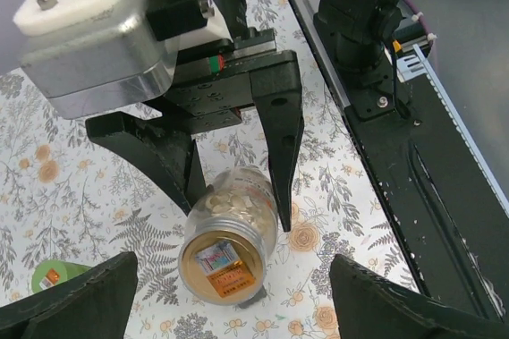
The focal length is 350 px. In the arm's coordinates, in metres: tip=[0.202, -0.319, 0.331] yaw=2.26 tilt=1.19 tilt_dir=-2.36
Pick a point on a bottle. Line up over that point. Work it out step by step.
Bottle: pixel (231, 228)
Where the gripper would land: (233, 265)
Offset right in the image ≈ 0.001 m
Offset up in the image ≈ 0.015 m
Image right, in the arm's axes = (cos(yaw), sin(yaw)) = (cos(2.26), sin(2.26)) = (-0.636, 0.772)
Image up, in the arm's axes = (-sin(yaw), cos(yaw)) = (-0.772, -0.636)
Move = offset right × image right + offset up × image up = 0.001 × (-0.636, 0.772) + 0.015 × (-0.772, -0.636) = (-0.012, -0.009) m
New position = tip + move = (0.202, -0.319) + (-0.012, -0.009) = (0.190, -0.328) m
Distance to move = √((-0.012)² + (-0.009)²) = 0.015 m
Lined up already (within 0.02 m)? 0.015 < 0.02, so yes
